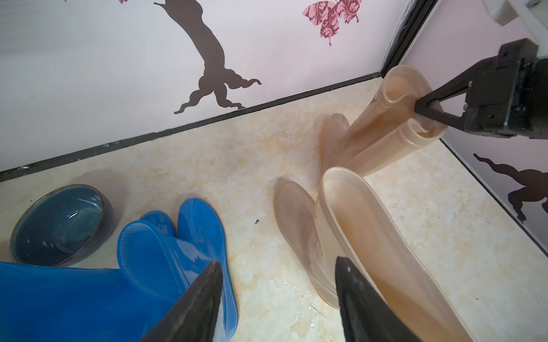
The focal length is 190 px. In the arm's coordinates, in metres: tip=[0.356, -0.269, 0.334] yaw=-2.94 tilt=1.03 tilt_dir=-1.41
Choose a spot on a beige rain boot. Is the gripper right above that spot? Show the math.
Beige rain boot: pixel (364, 154)
Where the gripper would land: (267, 287)
Gap right in the image: about 0.148 m
Gap up in the image: about 0.163 m
Image right, in the arm's axes = (cos(yaw), sin(yaw)) = (cos(-2.94), sin(-2.94)) = (-0.980, -0.200)
Image up, in the arm's axes = (-sin(yaw), cos(yaw)) = (0.200, -0.980)
Move = gap right * image right + gap up * image up = 0.148 * (-0.980, -0.200) + 0.163 * (0.200, -0.980) = (-0.112, -0.189) m
Goal = tip + move = (0.356, -0.269) + (-0.112, -0.189) = (0.244, -0.458) m
Length of the move = sqrt((-0.112)^2 + (-0.189)^2) = 0.220 m
Lined up (within 0.02 m)? 0.220 >= 0.02, so no
